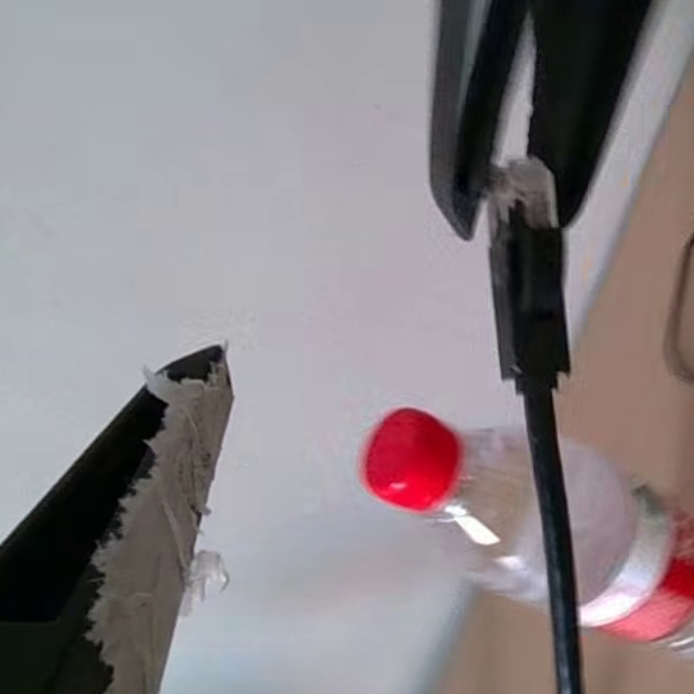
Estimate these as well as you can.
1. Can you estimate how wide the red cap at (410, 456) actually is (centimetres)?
around 3.1 centimeters
